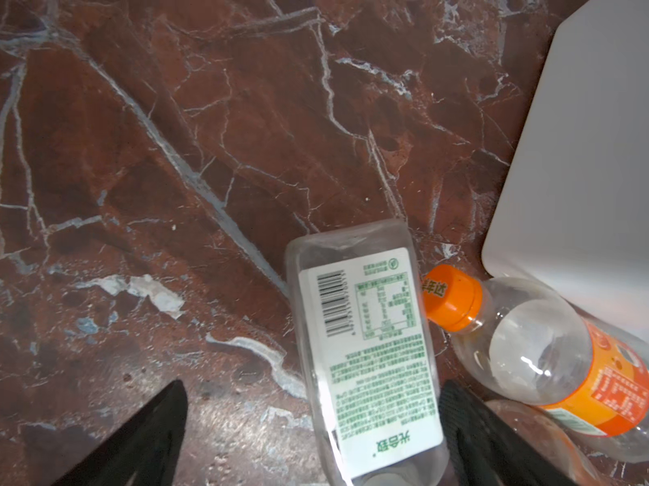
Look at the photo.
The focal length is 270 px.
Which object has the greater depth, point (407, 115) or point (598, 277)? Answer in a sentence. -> The farther one is point (407, 115).
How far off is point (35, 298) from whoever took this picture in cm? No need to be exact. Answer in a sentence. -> The depth is 14 cm.
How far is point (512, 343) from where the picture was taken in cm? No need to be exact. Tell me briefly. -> 14 cm.
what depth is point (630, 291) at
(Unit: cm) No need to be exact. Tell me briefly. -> Maybe 12 cm.
